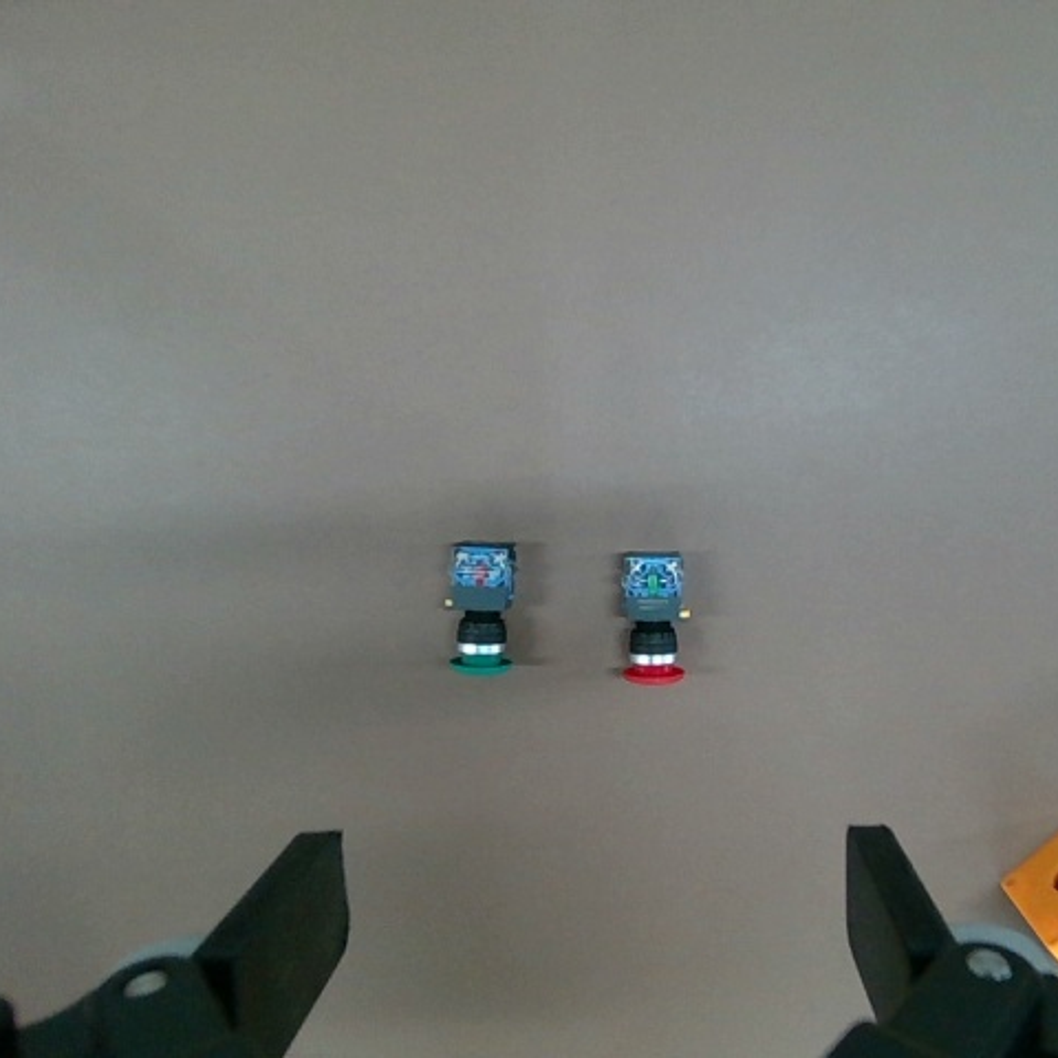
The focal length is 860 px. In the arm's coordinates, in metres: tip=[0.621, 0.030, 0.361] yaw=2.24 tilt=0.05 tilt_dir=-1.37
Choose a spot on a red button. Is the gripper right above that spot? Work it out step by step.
Red button: at (651, 616)
Going straight down, the gripper lands at: (655, 579)
Offset right in the image ≈ -0.002 m
Offset up in the image ≈ -0.022 m
Image right, in the arm's axes = (cos(yaw), sin(yaw)) = (cos(2.24), sin(2.24)) = (-0.620, 0.784)
Image up, in the arm's axes = (-sin(yaw), cos(yaw)) = (-0.784, -0.620)
Move = offset right × image right + offset up × image up = -0.002 × (-0.620, 0.784) + (-0.022) × (-0.784, -0.620) = (0.018, 0.012) m
Target = tip + move = (0.621, 0.030) + (0.018, 0.012) = (0.639, 0.042) m
Distance to move = √(0.018² + 0.012²) = 0.022 m
Lined up (within 0.02 m)? 0.022 ≥ 0.02, so no
